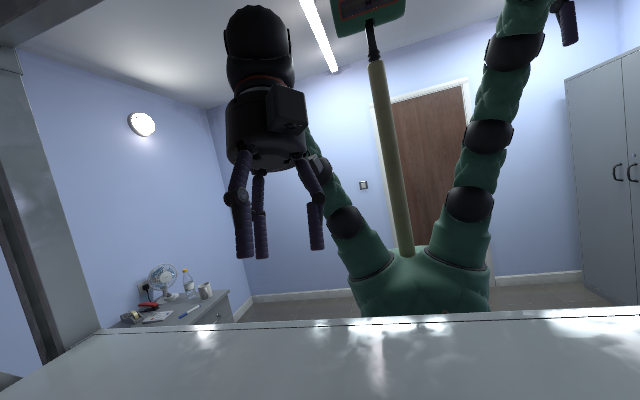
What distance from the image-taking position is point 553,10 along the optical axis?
0.292 metres

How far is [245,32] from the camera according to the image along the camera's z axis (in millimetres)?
248

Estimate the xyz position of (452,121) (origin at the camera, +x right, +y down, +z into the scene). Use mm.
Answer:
(1265, -749, 2206)

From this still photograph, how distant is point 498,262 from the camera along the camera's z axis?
2291mm

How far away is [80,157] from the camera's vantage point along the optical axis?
150.4 centimetres

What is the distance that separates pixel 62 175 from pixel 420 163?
274.0cm

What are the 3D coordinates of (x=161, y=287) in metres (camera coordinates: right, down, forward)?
(-1.177, 0.650, 1.716)

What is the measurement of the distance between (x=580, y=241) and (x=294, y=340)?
2868 mm

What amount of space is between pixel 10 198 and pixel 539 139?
3.019 m

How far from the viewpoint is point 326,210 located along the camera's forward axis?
2.315ft

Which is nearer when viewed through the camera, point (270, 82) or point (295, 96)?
point (295, 96)

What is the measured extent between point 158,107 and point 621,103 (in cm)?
350.9

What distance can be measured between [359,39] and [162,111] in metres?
1.899

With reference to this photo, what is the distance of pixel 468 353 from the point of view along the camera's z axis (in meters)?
0.204

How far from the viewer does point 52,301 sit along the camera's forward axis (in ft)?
1.131

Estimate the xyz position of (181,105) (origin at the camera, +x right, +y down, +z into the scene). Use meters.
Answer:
(-1.448, -0.988, 2.417)

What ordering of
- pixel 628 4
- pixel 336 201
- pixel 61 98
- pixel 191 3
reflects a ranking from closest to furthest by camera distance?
pixel 336 201 → pixel 191 3 → pixel 61 98 → pixel 628 4

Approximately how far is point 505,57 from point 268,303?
3086mm

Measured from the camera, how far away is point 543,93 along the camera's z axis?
201.7 centimetres

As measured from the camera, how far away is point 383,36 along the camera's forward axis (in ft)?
6.439

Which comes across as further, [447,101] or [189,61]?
[447,101]

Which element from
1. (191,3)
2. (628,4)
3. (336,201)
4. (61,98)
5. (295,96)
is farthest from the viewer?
(628,4)
